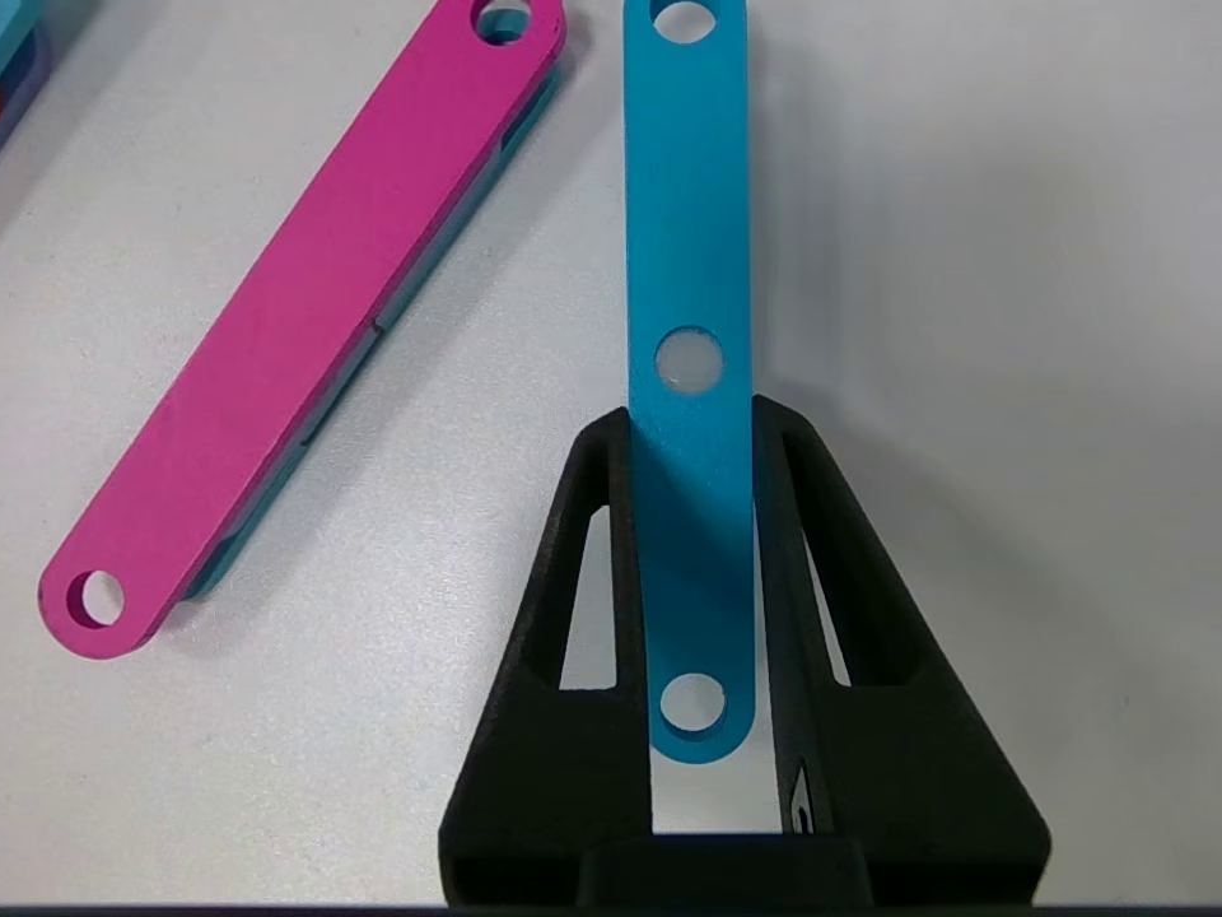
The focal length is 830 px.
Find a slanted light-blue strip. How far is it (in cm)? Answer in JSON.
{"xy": [688, 254], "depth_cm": 11.9}
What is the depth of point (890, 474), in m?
0.137
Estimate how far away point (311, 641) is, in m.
0.141
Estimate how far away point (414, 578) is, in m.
0.141
